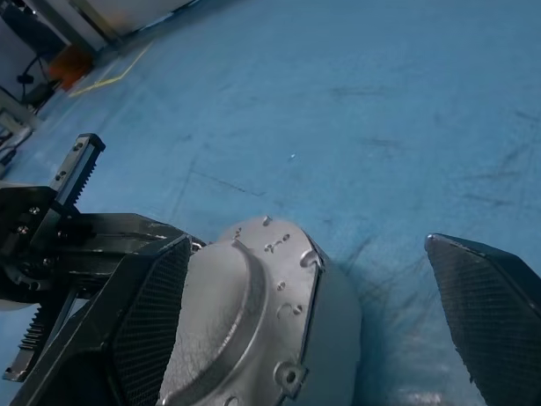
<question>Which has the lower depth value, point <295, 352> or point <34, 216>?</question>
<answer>point <295, 352></answer>
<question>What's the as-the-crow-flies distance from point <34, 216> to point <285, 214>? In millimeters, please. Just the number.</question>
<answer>126</answer>
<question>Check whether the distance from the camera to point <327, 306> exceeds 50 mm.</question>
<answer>Yes.</answer>
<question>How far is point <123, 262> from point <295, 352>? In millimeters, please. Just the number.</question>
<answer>55</answer>
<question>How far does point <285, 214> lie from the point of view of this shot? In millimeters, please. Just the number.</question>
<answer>205</answer>
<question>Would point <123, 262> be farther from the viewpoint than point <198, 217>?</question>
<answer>No.</answer>
